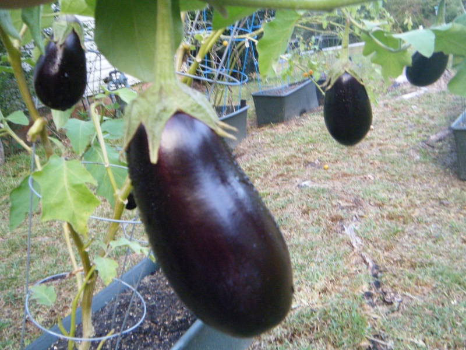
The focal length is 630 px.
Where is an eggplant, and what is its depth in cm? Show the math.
Pixel: (210, 229)
Edges: (142, 126), (264, 331)
Apparent span = sqrt((264 - 142)**2 + (331 - 126)**2) = 239 px
Real span ~ 20.0 cm
Depth = focal length * real span / apparent span = 630 * 20.0 / 239 = 52.7 cm
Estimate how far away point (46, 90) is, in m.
0.76
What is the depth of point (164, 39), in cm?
52.7
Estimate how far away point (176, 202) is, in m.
0.53
